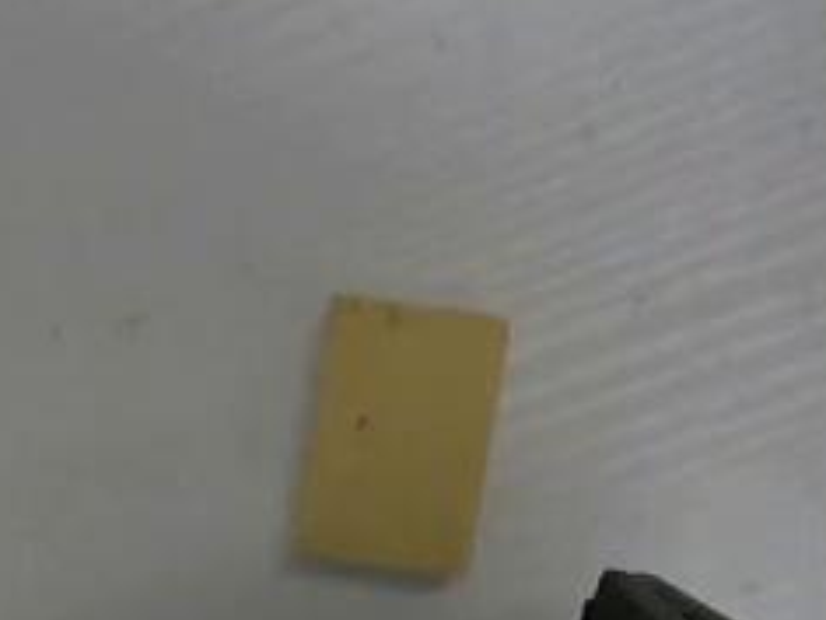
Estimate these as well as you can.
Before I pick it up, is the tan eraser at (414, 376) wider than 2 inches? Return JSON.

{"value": false}

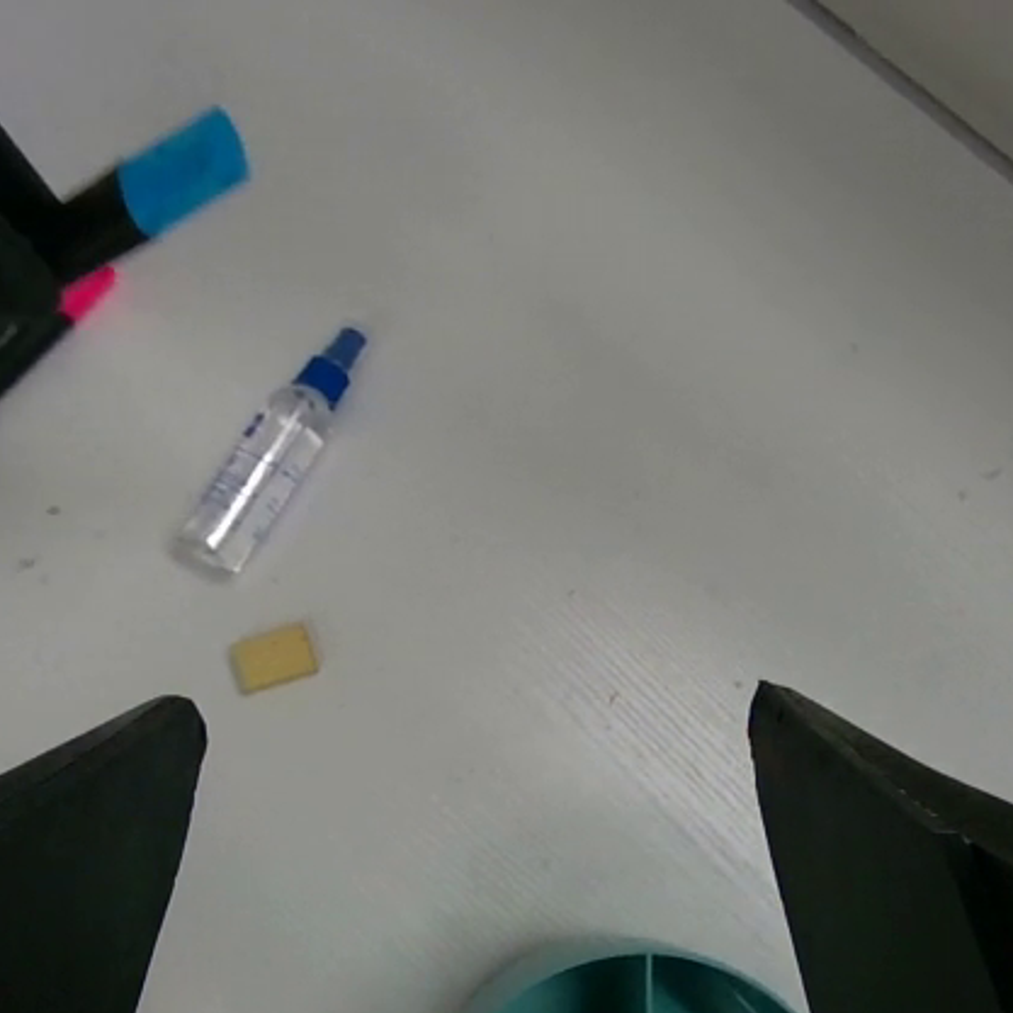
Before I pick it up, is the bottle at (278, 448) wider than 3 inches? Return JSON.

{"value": false}

